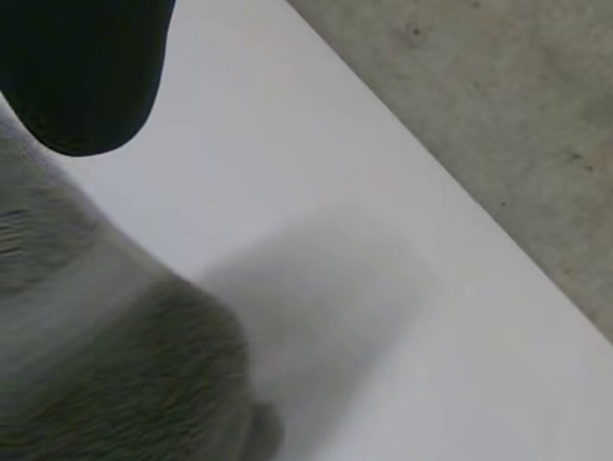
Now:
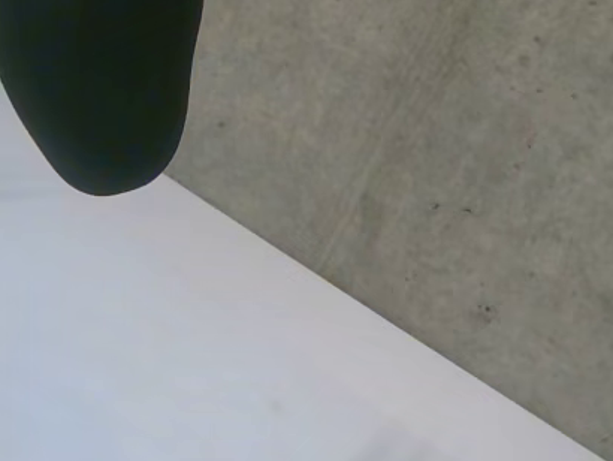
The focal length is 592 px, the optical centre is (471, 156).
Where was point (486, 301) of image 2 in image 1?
[417, 23]
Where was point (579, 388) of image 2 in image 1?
[492, 144]
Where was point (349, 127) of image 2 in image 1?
out of view
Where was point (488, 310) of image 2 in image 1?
[416, 33]
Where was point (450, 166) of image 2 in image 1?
out of view
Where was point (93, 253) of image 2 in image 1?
out of view
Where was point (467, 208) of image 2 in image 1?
out of view
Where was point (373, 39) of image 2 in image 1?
out of view
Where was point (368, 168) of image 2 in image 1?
out of view
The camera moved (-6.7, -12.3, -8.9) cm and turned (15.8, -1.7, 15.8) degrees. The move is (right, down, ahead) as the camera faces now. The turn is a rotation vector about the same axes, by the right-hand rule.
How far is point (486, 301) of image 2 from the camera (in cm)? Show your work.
Match in image 1: (417, 23)
Lens distortion: small
Without the rotation = (417, 23) rotated by (-15.8, 1.7, -15.8) degrees = (424, 203)
Shift in y = 203 - 301 = -98 px
Pixels from centre = 203 - 156 = 47 px
Depth = (focal length * move down - pixels from centre * move ahead) / shift = (592 * (-12.3) - 47 * (-8.9)) / (-98) = (-7281.6 - (-418.3)) / (-98) = -6863.3 / (-98) = 70.0 cm
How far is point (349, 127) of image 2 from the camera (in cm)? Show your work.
Match in image 1: out of view, so can't triangulate
Depth by eye: about 73.7 cm
